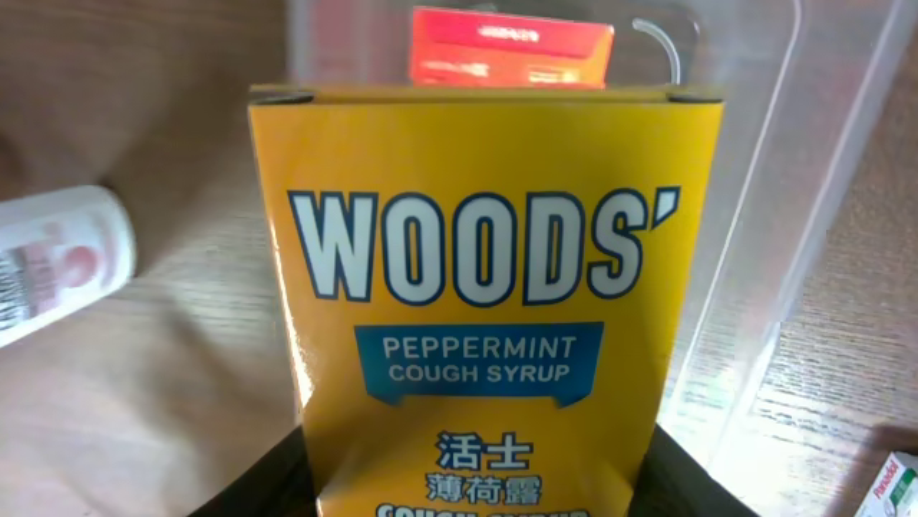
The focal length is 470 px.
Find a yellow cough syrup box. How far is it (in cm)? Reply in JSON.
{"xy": [485, 287], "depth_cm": 6.1}
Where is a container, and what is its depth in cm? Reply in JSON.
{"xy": [799, 181], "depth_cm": 19.5}
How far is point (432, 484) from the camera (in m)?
0.073
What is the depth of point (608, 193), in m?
0.057
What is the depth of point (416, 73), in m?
0.164
